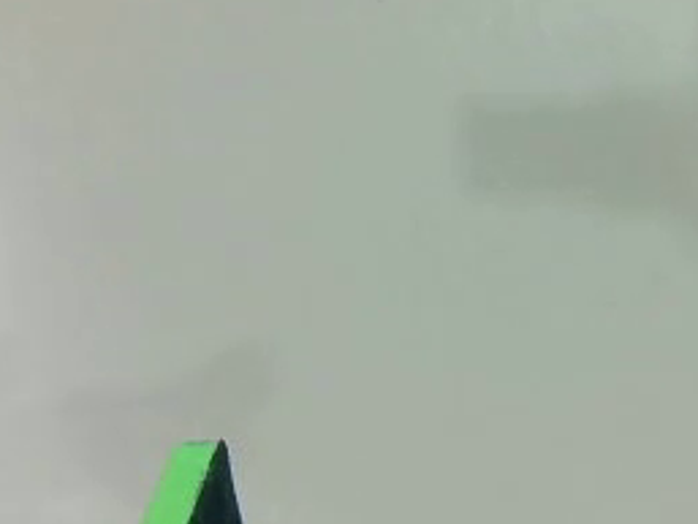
| d_depth(pixel 107,245, pixel 634,99) | 70 millimeters |
